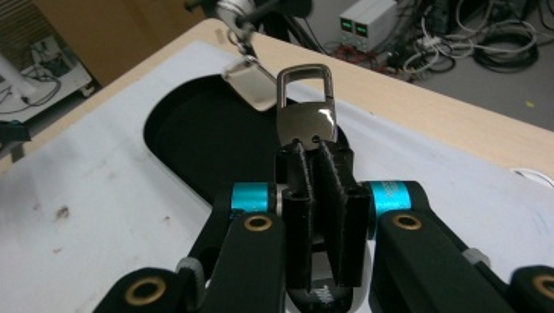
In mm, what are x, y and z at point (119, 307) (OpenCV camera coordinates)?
(-24, 24, 51)

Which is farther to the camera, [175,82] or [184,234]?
[175,82]

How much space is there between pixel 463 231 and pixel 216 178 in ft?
0.83

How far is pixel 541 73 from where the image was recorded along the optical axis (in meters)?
1.19

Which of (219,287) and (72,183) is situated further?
(72,183)

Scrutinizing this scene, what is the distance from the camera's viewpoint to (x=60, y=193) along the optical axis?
1.443 feet

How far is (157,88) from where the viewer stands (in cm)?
54.0

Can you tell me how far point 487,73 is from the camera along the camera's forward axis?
1253 millimetres

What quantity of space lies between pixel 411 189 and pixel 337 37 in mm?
1732

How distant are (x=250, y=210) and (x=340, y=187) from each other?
2.3 cm

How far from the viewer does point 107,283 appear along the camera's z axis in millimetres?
331

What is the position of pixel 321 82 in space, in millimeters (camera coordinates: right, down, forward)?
(64, -105, 472)

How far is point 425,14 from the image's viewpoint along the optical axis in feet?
4.69

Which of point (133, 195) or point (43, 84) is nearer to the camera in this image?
point (133, 195)

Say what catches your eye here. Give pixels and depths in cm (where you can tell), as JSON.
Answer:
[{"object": "black oval tray", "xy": [200, 145], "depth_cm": 42.5}, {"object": "silver metal clasp", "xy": [305, 116]}, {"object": "silver tag", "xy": [248, 82], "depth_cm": 31.4}]

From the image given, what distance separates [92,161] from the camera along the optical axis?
465 mm

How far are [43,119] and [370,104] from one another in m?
1.98

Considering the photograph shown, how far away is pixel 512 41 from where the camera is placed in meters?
1.31
